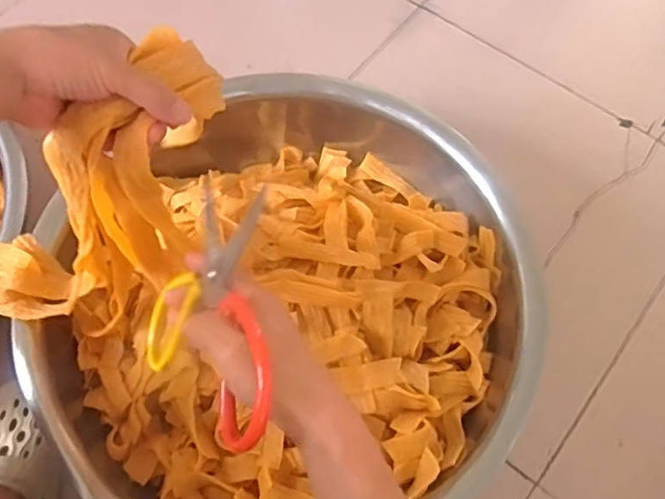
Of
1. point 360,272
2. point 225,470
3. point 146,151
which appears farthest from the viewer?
point 360,272

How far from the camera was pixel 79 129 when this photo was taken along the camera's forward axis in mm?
404

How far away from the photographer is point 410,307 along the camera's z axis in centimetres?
74.8

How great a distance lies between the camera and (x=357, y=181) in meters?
0.882

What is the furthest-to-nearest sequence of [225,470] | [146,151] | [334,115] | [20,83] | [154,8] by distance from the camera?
[154,8]
[334,115]
[225,470]
[146,151]
[20,83]

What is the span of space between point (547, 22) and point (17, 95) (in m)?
1.044

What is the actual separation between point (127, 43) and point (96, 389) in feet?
1.485

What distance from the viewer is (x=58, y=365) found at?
2.419 ft

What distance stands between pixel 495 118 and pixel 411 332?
1.573 feet

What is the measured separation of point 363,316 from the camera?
0.685 meters

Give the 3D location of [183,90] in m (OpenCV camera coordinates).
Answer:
(-0.107, -0.114, 0.428)

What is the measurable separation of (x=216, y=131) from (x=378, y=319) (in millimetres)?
430

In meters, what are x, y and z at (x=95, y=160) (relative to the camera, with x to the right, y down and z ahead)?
(-0.167, -0.063, 0.416)

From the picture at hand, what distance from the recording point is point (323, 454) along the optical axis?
0.362 meters

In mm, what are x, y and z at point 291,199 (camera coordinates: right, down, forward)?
(-53, -64, 769)

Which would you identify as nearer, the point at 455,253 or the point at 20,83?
the point at 20,83

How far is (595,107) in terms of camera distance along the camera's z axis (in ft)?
3.415

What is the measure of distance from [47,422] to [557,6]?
1123mm

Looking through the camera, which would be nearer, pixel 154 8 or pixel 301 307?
pixel 301 307

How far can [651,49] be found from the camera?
1.129 m

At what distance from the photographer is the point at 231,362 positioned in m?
0.367

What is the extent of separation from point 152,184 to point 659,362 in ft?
2.471
